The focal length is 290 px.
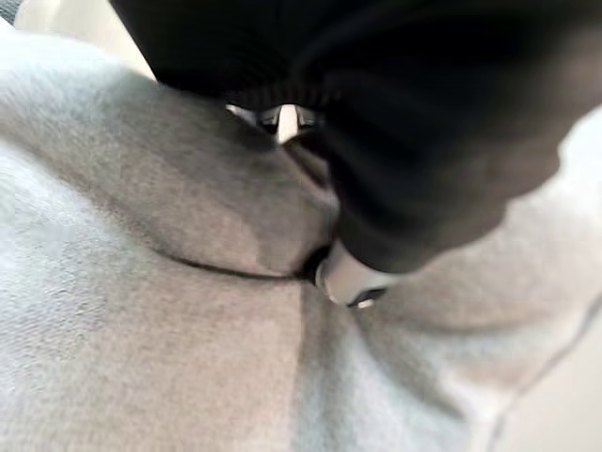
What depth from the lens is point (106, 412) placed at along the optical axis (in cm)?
8.2

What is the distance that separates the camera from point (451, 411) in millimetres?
111

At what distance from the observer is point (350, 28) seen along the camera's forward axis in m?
0.048

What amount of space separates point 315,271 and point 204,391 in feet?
0.180

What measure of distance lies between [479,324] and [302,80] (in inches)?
4.64

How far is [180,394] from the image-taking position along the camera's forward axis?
9.0 centimetres

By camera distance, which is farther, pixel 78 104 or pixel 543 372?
pixel 543 372

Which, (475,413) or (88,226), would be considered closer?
(88,226)

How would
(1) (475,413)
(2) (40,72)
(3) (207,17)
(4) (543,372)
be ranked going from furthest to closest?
(4) (543,372), (1) (475,413), (2) (40,72), (3) (207,17)

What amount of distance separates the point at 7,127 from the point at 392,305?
5.68 inches

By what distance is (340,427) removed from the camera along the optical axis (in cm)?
9.9

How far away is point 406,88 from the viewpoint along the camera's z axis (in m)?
0.049

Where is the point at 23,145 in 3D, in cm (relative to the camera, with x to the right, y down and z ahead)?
(-8.8, -3.0, 9.0)

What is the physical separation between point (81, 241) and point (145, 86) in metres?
0.052

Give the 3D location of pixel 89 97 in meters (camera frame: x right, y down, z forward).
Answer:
(-0.066, -0.044, 0.090)

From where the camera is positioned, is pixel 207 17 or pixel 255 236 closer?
pixel 207 17

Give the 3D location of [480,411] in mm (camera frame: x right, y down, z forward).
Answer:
(68, 66, 116)

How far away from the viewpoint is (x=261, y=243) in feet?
0.334

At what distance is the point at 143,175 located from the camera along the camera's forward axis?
9.4cm

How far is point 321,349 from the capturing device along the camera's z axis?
0.361ft

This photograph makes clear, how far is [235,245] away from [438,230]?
0.063 meters

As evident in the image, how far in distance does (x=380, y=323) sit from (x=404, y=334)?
1.0cm

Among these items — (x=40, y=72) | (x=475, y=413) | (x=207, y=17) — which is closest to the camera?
(x=207, y=17)
